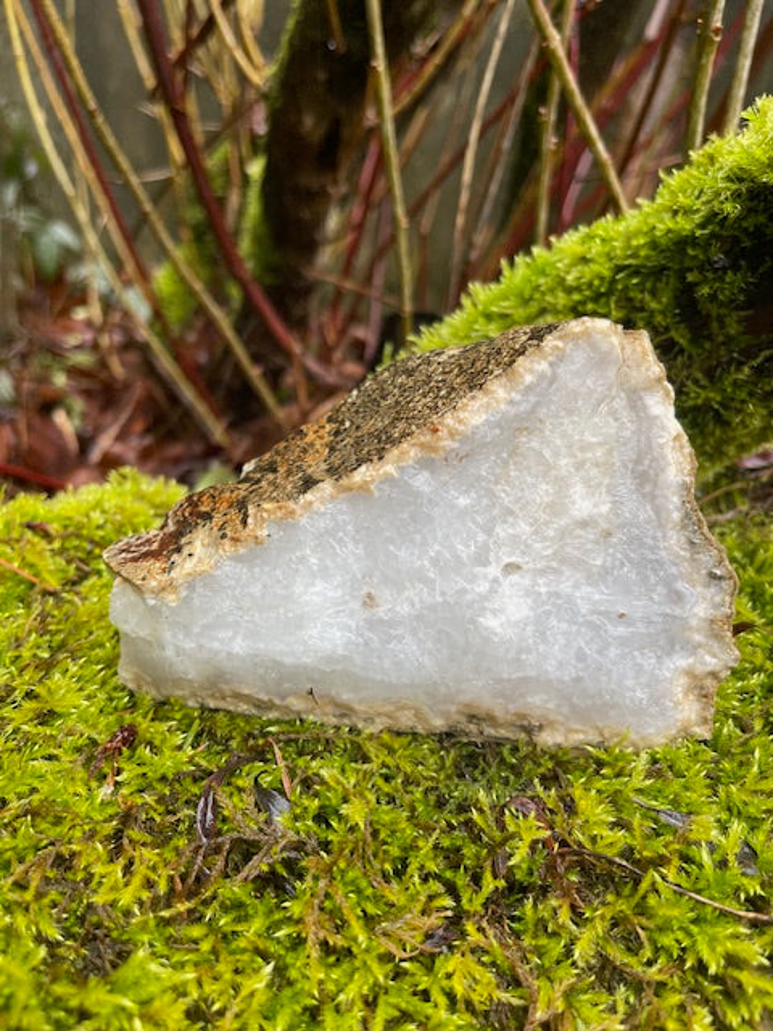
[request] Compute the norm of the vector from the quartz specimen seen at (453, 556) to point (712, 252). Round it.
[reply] 0.08 metres.
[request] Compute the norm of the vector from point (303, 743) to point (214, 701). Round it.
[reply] 0.02 metres.
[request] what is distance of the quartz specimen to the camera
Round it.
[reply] 0.17 metres.
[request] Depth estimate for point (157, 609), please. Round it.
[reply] 0.17 metres.
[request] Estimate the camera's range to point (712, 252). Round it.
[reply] 0.19 metres.
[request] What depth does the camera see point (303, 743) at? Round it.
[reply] 0.18 metres.
